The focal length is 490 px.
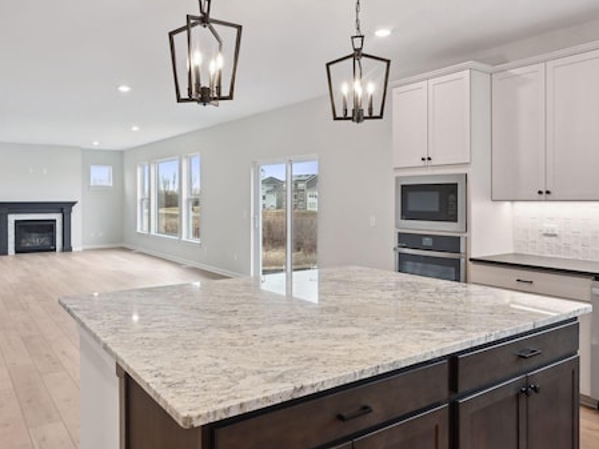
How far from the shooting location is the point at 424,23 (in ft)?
11.8

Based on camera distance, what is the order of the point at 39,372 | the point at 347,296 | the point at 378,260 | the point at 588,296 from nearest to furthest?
1. the point at 347,296
2. the point at 588,296
3. the point at 39,372
4. the point at 378,260

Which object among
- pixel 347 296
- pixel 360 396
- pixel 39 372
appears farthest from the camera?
pixel 39 372

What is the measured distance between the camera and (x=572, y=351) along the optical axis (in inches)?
83.1

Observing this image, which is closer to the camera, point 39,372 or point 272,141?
point 39,372

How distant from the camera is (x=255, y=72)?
4949mm

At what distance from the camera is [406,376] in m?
1.51

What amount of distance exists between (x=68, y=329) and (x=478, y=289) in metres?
4.25

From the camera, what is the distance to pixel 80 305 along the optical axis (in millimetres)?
2063

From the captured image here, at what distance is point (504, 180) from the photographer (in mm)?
3928

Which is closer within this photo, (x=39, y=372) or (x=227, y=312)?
(x=227, y=312)

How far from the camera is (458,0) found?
317cm

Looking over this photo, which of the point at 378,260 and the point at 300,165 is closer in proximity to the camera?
the point at 378,260

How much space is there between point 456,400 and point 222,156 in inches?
279

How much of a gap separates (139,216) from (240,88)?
7.48m

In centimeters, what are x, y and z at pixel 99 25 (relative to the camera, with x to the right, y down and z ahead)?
(-149, -148, 358)

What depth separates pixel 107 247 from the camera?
1297cm

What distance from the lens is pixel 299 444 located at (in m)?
1.29

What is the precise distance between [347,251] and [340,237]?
189 millimetres

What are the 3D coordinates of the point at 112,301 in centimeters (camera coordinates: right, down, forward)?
(-81, 33, 213)

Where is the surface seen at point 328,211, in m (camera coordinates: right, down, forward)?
(0.36, -0.17, 6.08)

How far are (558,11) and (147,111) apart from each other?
549 centimetres

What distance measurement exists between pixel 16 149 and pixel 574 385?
12.4 metres
